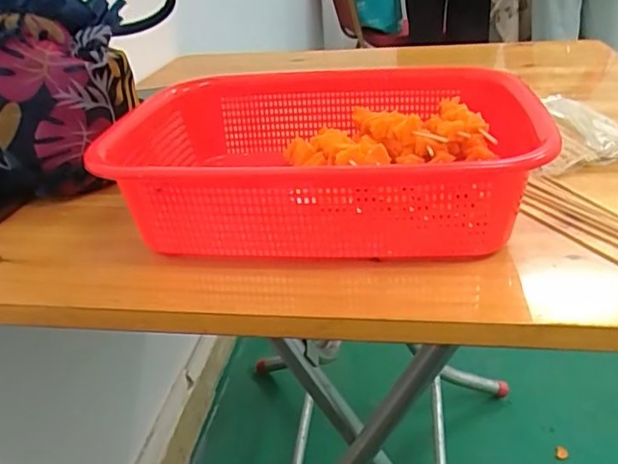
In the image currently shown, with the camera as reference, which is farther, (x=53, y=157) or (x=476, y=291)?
(x=53, y=157)

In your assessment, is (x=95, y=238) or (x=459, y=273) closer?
(x=459, y=273)

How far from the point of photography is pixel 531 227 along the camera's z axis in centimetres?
41.2

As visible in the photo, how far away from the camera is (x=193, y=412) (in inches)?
42.48

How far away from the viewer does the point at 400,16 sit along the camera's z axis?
221.1cm

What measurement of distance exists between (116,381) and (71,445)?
8.8 cm

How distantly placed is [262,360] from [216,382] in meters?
0.125

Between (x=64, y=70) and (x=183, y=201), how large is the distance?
198 millimetres

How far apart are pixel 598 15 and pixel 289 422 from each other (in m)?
1.862

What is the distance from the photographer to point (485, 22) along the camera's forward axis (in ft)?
6.979

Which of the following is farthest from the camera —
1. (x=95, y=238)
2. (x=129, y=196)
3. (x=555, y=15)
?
(x=555, y=15)

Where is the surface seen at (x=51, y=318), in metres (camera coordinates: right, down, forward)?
(-0.182, 0.061, 0.386)

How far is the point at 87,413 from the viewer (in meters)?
0.663

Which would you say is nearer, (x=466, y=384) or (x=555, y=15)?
(x=466, y=384)

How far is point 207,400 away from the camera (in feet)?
3.810

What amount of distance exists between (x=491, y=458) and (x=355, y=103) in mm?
859

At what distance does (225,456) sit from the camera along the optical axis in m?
1.112

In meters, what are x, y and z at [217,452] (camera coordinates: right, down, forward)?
(-0.189, 0.456, 1.115)

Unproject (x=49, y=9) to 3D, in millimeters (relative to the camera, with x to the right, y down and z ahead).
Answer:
(-241, -207, 506)

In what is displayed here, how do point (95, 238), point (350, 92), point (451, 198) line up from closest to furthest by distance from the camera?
point (451, 198)
point (95, 238)
point (350, 92)

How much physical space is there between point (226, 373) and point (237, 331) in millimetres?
947

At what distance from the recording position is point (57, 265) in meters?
0.420

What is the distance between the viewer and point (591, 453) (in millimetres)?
1030
